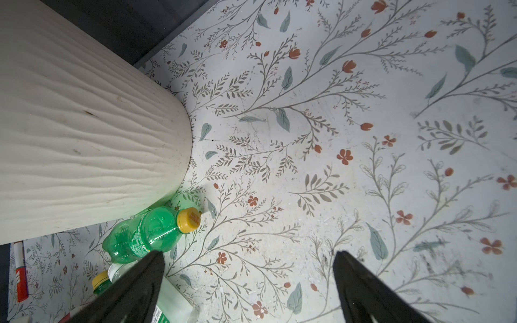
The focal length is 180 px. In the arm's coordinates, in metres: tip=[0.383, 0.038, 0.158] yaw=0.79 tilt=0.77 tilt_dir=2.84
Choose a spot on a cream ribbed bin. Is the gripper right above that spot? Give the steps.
Cream ribbed bin: pixel (70, 125)
Where the gripper would land: (294, 223)
Error right in the image: about -0.154 m
Error up in the image: about 0.086 m
Image right, in the arm's axes = (cos(yaw), sin(yaw)) = (cos(0.79), sin(0.79)) = (0.704, 0.710)
Image up, in the arm's axes = (-sin(yaw), cos(yaw)) = (-0.710, 0.704)
Move = error right * image right + error up * image up = -0.154 * (0.704, 0.710) + 0.086 * (-0.710, 0.704) = (-0.169, -0.049) m
Target = tip + move = (0.383, 0.038) + (-0.169, -0.049) = (0.214, -0.011) m
Distance to move = sqrt((-0.169)^2 + (-0.049)^2) = 0.176 m
Lined up (within 0.02 m)? 0.176 >= 0.02, so no
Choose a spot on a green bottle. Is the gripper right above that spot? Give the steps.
Green bottle: pixel (146, 234)
Where the gripper would land: (294, 223)
Error right in the image: about -0.185 m
Error up in the image: about -0.015 m
Image right, in the arm's axes = (cos(yaw), sin(yaw)) = (cos(0.79), sin(0.79)) = (0.704, 0.710)
Image up, in the arm's axes = (-sin(yaw), cos(yaw)) = (-0.710, 0.704)
Move = error right * image right + error up * image up = -0.185 * (0.704, 0.710) + (-0.015) * (-0.710, 0.704) = (-0.120, -0.142) m
Target = tip + move = (0.383, 0.038) + (-0.120, -0.142) = (0.263, -0.104) m
Distance to move = sqrt((-0.120)^2 + (-0.142)^2) = 0.186 m
Lined up (within 0.02 m)? 0.186 >= 0.02, so no
